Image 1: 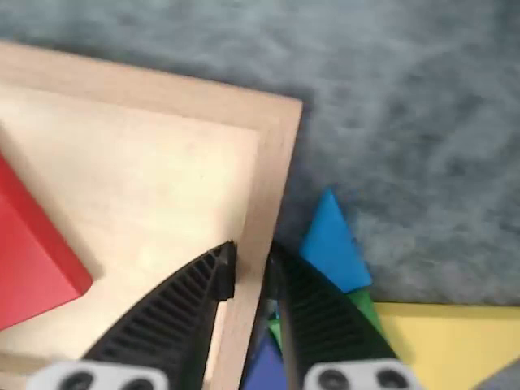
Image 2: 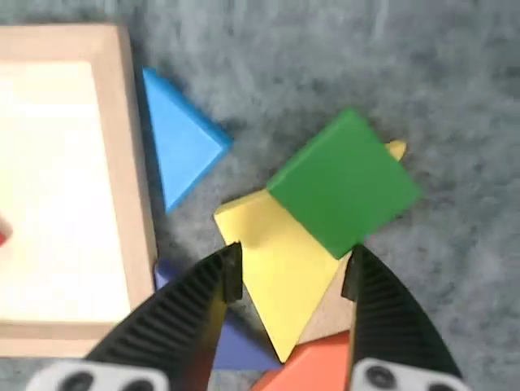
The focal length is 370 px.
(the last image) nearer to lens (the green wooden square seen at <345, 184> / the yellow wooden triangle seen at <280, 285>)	The green wooden square.
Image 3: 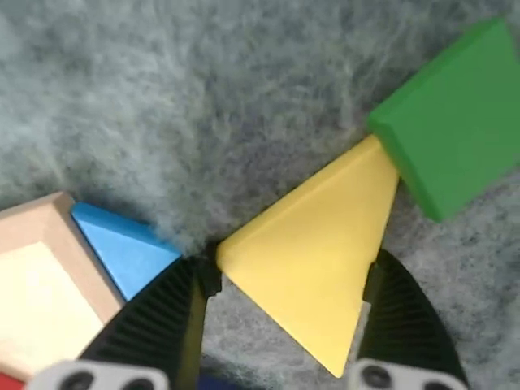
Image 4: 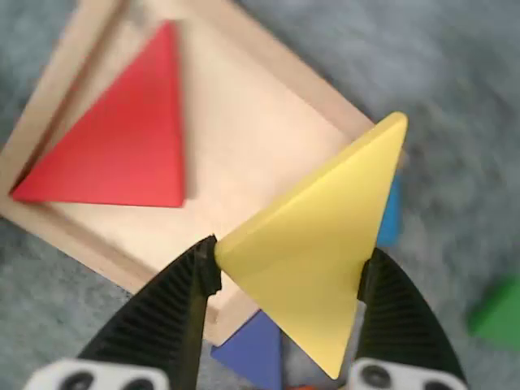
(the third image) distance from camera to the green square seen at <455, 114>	8.5 cm.
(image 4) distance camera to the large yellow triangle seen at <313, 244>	11.6 cm.
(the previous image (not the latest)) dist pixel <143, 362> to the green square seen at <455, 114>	8.7 cm.
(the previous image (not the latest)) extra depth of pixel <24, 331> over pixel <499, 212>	2.0 cm.
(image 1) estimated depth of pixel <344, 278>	12.2 cm.
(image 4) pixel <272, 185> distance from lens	14.8 cm.
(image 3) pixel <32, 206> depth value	10.3 cm.
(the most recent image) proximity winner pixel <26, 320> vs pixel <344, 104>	Pixel <344, 104>.
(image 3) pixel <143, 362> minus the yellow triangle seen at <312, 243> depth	-2.7 cm.
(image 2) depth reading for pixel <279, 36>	11.3 cm.
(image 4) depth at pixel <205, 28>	12.9 cm.
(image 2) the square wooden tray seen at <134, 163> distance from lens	12.0 cm.
